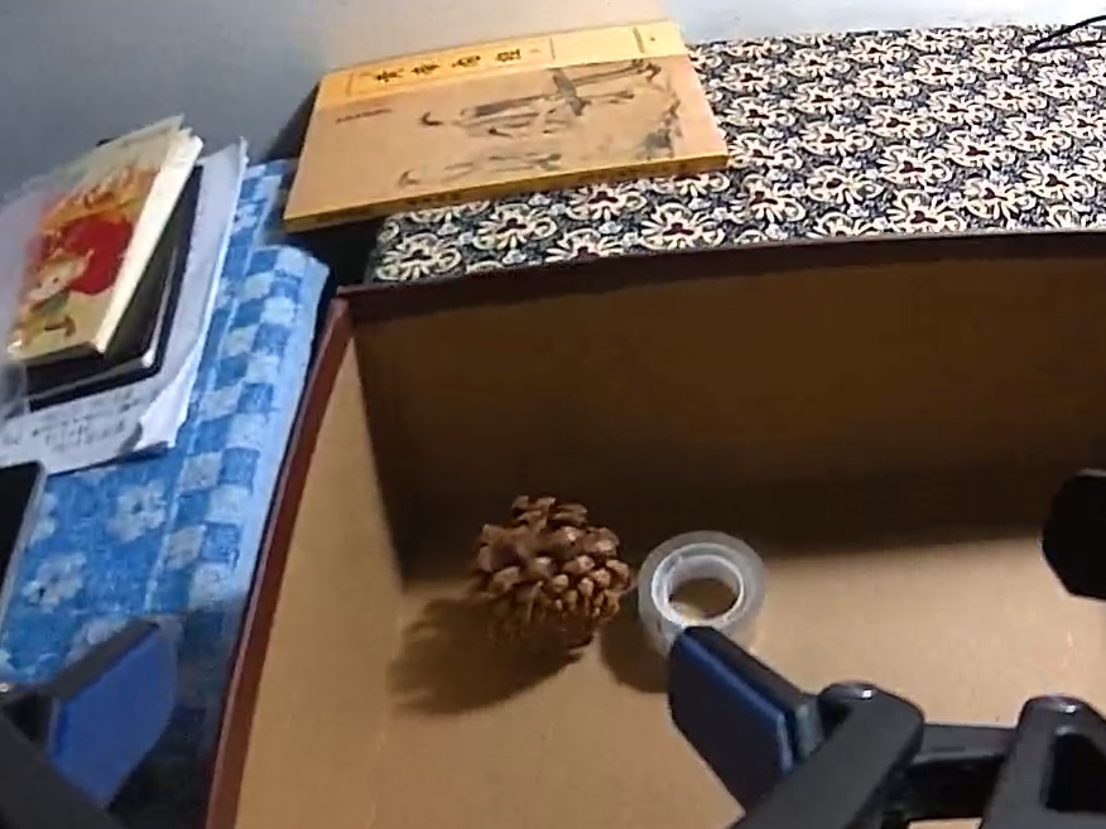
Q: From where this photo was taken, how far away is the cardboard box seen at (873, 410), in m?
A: 0.293 m
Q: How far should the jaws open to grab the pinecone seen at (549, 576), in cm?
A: 4.5 cm
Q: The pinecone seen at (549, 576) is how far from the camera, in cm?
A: 27.0 cm
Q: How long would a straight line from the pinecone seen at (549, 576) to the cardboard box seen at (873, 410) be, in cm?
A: 12.7 cm
